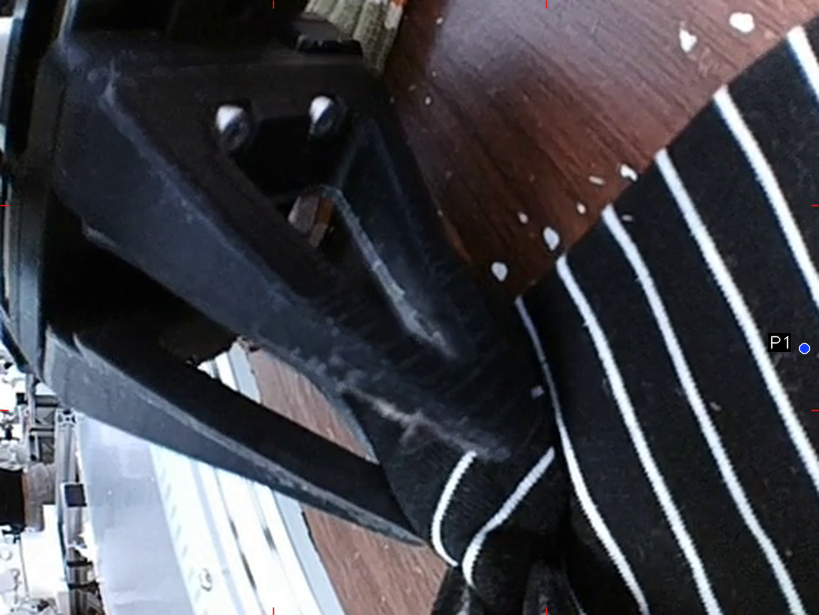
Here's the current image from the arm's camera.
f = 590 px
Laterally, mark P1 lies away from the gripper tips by 1.4 in right.
